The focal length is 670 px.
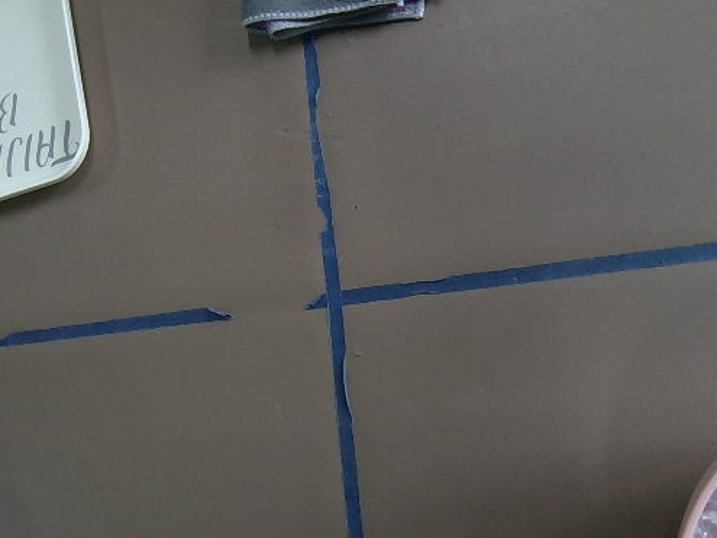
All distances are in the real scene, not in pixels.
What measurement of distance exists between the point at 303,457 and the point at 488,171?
0.217 m

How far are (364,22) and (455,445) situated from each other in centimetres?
27.9

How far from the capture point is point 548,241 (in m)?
0.407

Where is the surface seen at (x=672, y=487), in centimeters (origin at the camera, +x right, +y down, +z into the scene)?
(17.4, 12.1, 38.0)

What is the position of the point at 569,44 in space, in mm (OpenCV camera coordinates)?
(130, -138, 413)

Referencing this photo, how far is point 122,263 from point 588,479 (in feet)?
1.113

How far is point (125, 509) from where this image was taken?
0.464m

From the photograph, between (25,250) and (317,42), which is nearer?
(317,42)

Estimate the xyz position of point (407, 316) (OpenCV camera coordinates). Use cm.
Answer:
(3.1, 3.0, 42.5)

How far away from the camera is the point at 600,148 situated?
404 millimetres

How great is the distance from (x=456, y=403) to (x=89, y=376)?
0.862 ft

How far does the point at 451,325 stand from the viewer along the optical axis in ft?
1.370

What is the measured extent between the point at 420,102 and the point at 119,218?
232 mm

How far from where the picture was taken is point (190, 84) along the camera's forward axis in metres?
0.478

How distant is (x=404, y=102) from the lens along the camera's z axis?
43.6 centimetres

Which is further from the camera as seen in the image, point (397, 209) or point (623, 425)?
point (397, 209)

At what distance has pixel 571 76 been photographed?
41.1cm

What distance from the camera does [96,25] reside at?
50.2 cm

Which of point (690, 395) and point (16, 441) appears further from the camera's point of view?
point (16, 441)

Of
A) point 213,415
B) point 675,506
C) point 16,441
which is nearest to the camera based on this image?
point 675,506

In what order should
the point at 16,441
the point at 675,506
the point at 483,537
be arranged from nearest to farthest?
the point at 675,506, the point at 483,537, the point at 16,441

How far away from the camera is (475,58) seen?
427mm

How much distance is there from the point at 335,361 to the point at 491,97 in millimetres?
195
